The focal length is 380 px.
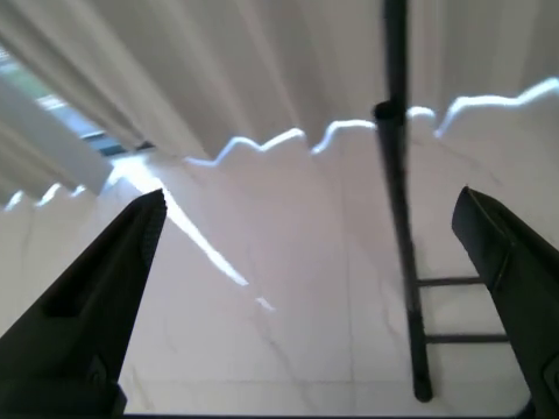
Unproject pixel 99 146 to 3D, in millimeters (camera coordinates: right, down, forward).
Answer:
(-742, -262, 1552)

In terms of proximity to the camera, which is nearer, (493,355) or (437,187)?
(493,355)

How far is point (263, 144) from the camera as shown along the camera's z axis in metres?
1.381

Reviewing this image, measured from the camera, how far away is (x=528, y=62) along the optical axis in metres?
1.045

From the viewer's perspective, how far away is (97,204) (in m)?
1.498

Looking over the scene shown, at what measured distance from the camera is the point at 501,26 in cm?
95.8

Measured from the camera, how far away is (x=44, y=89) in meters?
1.158

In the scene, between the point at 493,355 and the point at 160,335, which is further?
the point at 160,335

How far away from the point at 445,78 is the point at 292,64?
43.8 cm

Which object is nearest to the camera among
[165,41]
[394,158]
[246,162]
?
[394,158]

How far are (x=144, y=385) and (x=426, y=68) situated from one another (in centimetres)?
120.6

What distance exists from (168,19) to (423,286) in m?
0.967

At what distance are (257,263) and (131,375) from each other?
492 millimetres

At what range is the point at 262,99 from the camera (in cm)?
121.5

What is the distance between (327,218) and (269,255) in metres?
0.214

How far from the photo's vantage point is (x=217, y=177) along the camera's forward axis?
54.38 inches

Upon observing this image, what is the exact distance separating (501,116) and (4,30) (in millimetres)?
1423

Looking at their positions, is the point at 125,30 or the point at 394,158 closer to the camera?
the point at 394,158

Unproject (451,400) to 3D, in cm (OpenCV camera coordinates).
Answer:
(39.0, 43.5, 84.8)

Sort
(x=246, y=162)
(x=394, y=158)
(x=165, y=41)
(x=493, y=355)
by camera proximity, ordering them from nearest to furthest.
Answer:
(x=394, y=158)
(x=493, y=355)
(x=165, y=41)
(x=246, y=162)

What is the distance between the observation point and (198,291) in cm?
117.6

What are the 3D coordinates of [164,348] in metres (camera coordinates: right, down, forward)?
(-0.340, 0.413, 1.114)

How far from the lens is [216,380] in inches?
40.46
